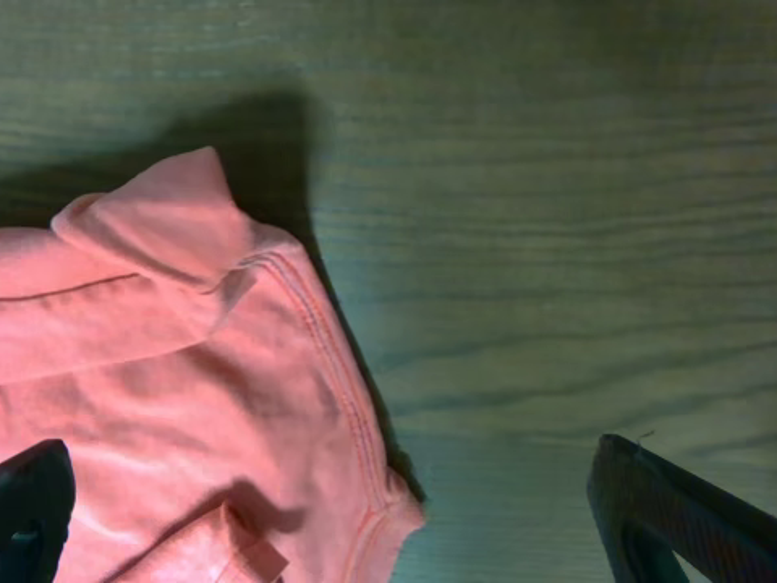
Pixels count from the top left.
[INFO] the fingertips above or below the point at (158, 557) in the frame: above
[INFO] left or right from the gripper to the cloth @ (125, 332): left
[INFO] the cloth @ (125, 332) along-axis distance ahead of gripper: 3.6 inches
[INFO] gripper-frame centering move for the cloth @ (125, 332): 2.8 inches to the left, 0.8 inches down
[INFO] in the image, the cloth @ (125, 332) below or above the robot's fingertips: above
